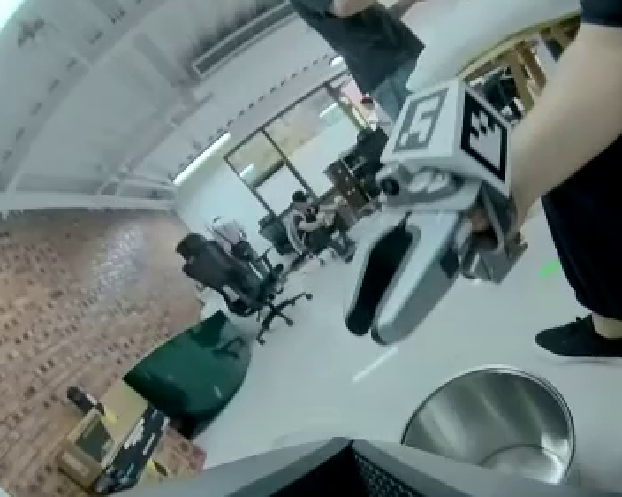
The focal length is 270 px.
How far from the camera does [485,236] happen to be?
186mm

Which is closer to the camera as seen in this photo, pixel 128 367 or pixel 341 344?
pixel 341 344

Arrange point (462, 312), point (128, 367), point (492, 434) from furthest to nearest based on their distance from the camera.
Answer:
point (128, 367) → point (462, 312) → point (492, 434)

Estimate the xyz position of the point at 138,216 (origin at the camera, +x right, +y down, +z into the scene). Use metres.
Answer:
(-2.748, -0.604, 4.075)

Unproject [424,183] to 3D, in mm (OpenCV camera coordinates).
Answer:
(84, -52, 193)

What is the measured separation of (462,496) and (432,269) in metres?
0.138

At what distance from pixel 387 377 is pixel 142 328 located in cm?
245.0

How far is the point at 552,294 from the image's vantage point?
65.6cm

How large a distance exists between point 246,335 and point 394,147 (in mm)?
2771

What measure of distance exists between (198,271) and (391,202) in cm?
234.0

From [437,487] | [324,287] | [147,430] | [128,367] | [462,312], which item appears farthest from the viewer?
[324,287]

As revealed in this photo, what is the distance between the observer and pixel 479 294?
36.58 inches

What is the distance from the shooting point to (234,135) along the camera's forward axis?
511.1cm

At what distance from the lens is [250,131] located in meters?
5.112

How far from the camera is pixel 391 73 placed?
38.93 inches

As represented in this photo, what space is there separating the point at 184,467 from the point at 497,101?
4302 mm

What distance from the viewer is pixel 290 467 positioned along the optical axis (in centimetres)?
6.9

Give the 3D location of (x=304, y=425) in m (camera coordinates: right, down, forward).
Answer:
(-0.043, 0.742, 0.970)

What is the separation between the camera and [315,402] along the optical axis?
1068mm

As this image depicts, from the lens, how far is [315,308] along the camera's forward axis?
7.455ft

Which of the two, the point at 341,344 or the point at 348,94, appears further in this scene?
the point at 348,94

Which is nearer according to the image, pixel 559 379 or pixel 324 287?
pixel 559 379

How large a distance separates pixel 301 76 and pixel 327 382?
5.555 metres
